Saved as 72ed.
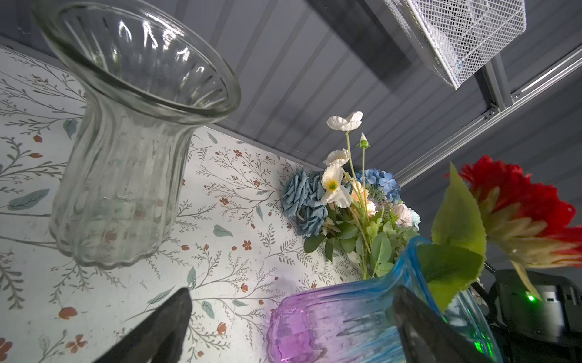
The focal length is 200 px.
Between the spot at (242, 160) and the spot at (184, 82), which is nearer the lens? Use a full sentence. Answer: Of the spot at (184, 82) and the spot at (242, 160), nearest the camera position is the spot at (184, 82).
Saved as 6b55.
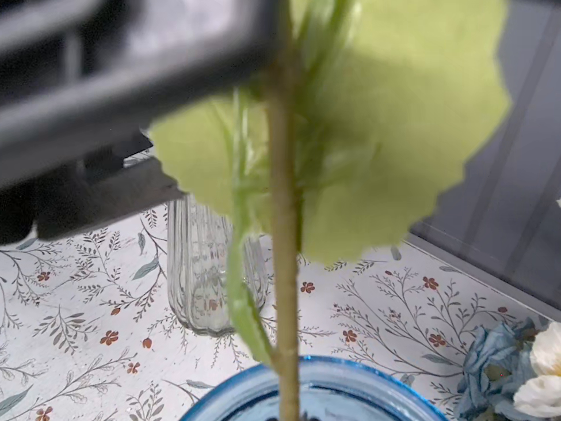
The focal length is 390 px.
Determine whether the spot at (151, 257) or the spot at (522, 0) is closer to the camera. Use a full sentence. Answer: Measured from the camera, the closer of the spot at (151, 257) and the spot at (522, 0) is the spot at (522, 0).
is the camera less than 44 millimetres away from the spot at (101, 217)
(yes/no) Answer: no
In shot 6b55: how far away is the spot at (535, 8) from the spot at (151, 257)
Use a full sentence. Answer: The real-world distance between the spot at (151, 257) and the spot at (535, 8) is approximately 471 millimetres.
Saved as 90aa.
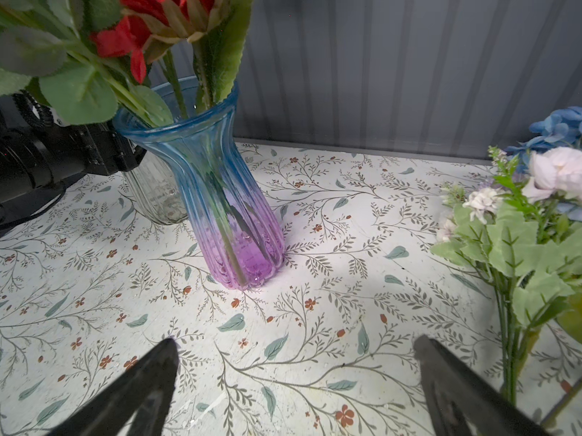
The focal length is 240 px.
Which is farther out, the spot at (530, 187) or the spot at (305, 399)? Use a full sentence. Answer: Between the spot at (305, 399) and the spot at (530, 187), the one that lies farther from the camera is the spot at (305, 399).
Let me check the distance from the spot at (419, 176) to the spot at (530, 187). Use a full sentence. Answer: The distance from the spot at (419, 176) to the spot at (530, 187) is 213 millimetres.
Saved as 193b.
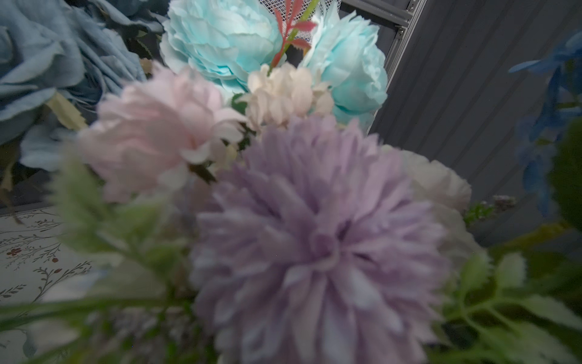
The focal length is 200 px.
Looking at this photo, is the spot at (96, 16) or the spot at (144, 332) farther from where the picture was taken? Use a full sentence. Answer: Of the spot at (96, 16) and the spot at (144, 332), the one with the larger depth is the spot at (96, 16).
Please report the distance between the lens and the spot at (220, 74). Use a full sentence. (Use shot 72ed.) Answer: From where the picture was taken, the spot at (220, 74) is about 156 millimetres away.
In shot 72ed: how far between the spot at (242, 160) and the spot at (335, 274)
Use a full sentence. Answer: The 3D distance between the spot at (242, 160) and the spot at (335, 274) comes to 295 millimetres.
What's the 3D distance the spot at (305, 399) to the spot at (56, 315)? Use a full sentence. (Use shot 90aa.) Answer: The distance separating the spot at (305, 399) and the spot at (56, 315) is roughly 363 millimetres.
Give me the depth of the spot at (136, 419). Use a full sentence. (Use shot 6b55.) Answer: From where the picture was taken, the spot at (136, 419) is about 332 millimetres away.
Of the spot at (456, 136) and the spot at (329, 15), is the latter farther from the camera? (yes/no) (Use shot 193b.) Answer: no
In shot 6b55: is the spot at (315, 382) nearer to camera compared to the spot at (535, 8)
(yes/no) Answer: yes
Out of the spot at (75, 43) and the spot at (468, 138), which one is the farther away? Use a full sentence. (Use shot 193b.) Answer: Checking the spot at (75, 43) against the spot at (468, 138), the farther from the camera turns out to be the spot at (468, 138).
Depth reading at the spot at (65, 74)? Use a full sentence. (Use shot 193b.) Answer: From the lens, the spot at (65, 74) is about 94 millimetres away.
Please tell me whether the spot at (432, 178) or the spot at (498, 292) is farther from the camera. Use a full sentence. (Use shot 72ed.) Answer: Of the spot at (432, 178) and the spot at (498, 292), the one sitting further away is the spot at (432, 178).
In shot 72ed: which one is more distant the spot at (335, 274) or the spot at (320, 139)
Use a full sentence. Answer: Out of the spot at (335, 274) and the spot at (320, 139), the one further from the camera is the spot at (320, 139).
